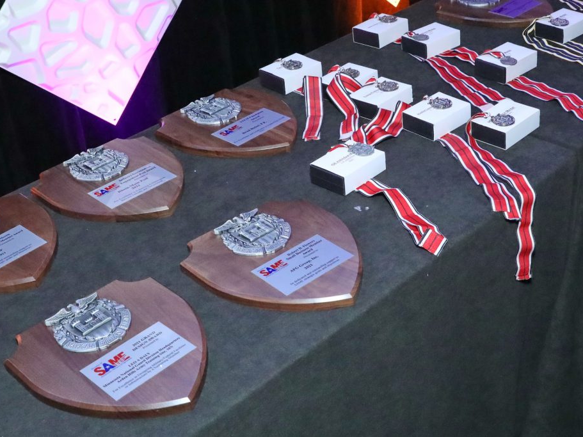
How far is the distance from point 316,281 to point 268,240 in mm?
121

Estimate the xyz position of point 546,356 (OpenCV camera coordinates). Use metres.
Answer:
(0.48, 0.26, 1.43)

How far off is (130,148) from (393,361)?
672 mm

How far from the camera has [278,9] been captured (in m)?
2.21

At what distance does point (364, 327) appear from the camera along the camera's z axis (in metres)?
1.09

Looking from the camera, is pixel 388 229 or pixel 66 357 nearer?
pixel 66 357

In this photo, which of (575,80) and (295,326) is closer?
(295,326)

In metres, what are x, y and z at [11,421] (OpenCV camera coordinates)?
(-0.36, 0.26, 0.95)

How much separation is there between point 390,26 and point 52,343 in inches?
47.5

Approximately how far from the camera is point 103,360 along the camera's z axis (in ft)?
3.28

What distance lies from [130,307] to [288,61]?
2.74ft

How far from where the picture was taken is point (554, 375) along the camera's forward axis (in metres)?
1.43

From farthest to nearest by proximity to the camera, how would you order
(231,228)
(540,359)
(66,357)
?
(540,359) > (231,228) > (66,357)

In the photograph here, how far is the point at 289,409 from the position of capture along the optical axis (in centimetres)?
103

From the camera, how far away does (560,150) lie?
1393 mm

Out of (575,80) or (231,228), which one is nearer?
(231,228)

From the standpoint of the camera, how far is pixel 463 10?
1.96m

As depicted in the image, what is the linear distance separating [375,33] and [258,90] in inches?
15.2

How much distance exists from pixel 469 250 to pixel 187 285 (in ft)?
1.50

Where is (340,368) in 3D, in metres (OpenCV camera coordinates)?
(0.07, 0.21, 1.08)

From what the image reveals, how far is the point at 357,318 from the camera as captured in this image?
1.07 meters

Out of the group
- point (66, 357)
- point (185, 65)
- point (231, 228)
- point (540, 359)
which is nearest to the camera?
point (66, 357)

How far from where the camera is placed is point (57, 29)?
1579mm
